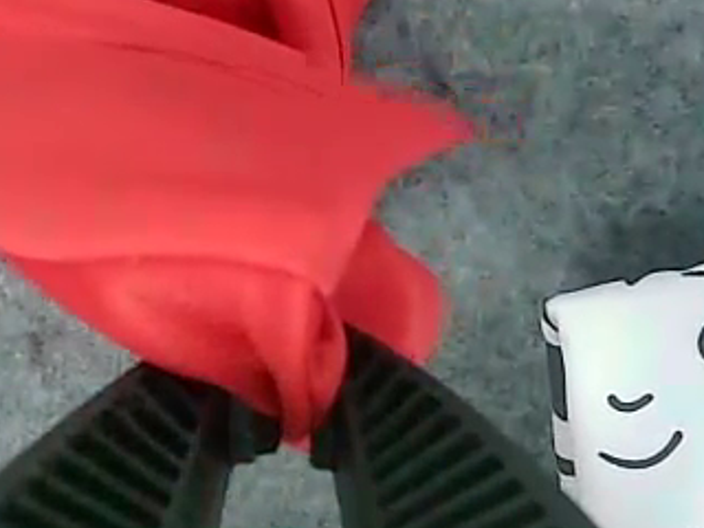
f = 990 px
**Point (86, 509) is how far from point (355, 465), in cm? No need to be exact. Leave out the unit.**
3

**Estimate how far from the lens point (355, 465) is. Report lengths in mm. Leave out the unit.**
111

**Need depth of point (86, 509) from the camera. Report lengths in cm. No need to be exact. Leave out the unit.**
10

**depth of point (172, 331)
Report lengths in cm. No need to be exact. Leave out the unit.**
13

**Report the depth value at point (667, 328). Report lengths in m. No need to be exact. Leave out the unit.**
0.24

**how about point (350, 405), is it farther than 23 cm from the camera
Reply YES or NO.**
NO

